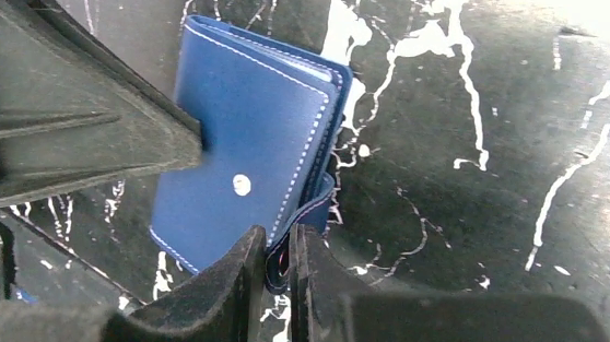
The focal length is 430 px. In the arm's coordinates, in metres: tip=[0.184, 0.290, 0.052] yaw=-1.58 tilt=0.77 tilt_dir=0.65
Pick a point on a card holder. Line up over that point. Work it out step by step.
Card holder: at (265, 97)
Where the gripper would land: (278, 231)
Gap right in the image ~ -0.014 m
Gap up in the image ~ 0.043 m
Image right, in the arm's axes = (cos(yaw), sin(yaw)) = (cos(-1.58), sin(-1.58)) = (-0.009, -1.000)
Image up, in the arm's axes = (-sin(yaw), cos(yaw)) = (1.000, -0.009)
Move = gap right * image right + gap up * image up = -0.014 * (-0.009, -1.000) + 0.043 * (1.000, -0.009) = (0.043, 0.014) m
Goal = tip + move = (0.184, 0.290) + (0.043, 0.014) = (0.227, 0.304) m
Distance to move = sqrt(0.043**2 + 0.014**2) = 0.045 m
Already lined up (within 0.02 m)? 0.045 >= 0.02, so no
